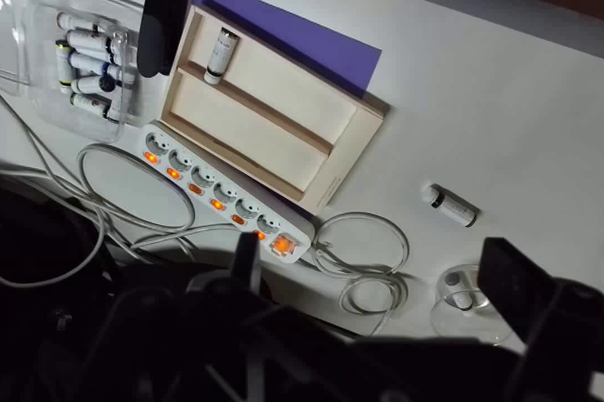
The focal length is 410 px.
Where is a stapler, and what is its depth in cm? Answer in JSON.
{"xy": [155, 42], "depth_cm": 53.2}
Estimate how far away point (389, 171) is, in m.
0.60
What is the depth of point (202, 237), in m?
0.75
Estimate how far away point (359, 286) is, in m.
0.72
